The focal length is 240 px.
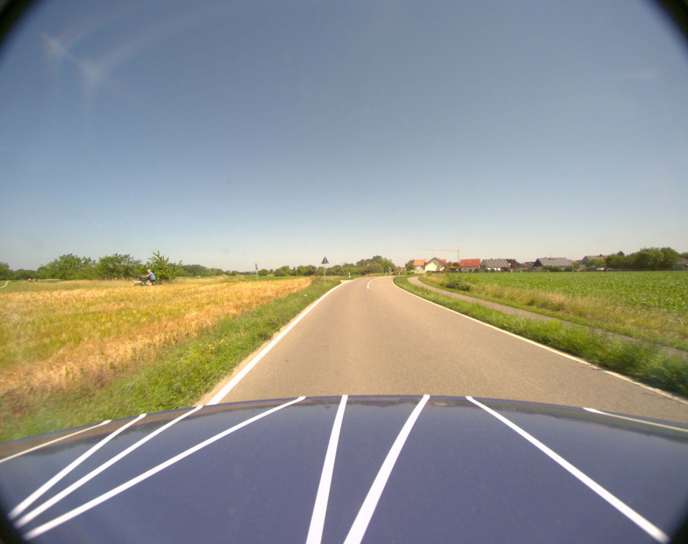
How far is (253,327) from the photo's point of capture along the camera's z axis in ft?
20.3

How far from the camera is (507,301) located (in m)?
13.6

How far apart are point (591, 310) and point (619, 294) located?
14007 mm

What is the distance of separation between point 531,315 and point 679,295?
48.5ft

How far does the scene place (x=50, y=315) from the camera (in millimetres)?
9719

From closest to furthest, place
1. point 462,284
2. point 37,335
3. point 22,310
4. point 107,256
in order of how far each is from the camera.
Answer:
1. point 37,335
2. point 22,310
3. point 462,284
4. point 107,256

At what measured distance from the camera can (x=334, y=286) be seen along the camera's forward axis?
72.7ft

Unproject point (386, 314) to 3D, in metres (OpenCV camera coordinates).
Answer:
(1.52, 1.51, 9.05)

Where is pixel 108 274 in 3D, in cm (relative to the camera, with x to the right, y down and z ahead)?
(-4037, 3, 4120)

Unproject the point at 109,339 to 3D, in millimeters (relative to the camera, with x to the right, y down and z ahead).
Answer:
(-5871, 1608, 6017)

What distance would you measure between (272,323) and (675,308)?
19210 mm

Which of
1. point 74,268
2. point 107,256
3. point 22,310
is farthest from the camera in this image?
point 74,268

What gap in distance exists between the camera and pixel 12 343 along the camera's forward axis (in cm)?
588

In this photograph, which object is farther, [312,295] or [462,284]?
[462,284]

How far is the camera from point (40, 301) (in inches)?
465

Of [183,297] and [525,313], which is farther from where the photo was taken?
[183,297]

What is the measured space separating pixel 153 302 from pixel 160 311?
320 cm

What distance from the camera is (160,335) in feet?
18.4

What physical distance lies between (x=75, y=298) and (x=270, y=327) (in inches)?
545

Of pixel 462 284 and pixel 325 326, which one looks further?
pixel 462 284

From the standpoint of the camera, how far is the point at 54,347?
5.82 m

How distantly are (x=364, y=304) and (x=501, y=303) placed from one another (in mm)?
7603

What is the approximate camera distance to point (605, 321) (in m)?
8.47
